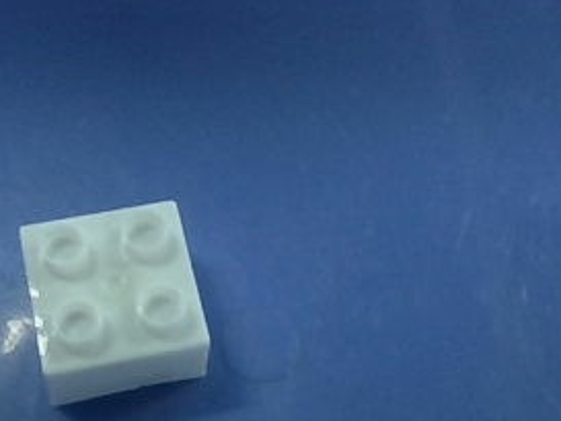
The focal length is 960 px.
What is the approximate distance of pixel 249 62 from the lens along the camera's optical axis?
23.7cm

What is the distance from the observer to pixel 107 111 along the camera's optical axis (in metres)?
0.226

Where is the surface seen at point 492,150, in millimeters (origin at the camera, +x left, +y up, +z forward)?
(-50, 14, 233)

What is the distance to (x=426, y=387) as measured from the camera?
202 mm

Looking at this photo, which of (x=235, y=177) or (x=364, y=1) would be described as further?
(x=364, y=1)

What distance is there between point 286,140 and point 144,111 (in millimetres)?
34

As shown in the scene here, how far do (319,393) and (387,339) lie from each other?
0.77 inches

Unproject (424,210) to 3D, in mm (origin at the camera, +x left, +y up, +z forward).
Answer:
(-33, 0, 223)

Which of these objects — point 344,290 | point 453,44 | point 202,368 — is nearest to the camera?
point 202,368

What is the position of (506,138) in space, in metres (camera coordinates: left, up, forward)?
(-0.054, 0.017, 0.235)

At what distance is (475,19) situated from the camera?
0.252 metres

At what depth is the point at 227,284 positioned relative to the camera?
0.208m

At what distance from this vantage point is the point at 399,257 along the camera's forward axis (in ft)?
0.708

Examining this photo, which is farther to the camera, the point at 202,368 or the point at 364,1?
the point at 364,1

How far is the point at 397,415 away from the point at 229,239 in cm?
5.3

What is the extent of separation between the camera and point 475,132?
23.5 cm

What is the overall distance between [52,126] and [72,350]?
66 millimetres

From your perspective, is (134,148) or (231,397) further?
(134,148)

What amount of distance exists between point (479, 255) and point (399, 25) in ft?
0.215

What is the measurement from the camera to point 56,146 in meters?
0.220

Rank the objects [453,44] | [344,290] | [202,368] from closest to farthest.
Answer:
[202,368]
[344,290]
[453,44]

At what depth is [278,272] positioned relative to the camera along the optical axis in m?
0.211

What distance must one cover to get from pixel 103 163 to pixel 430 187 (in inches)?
2.98
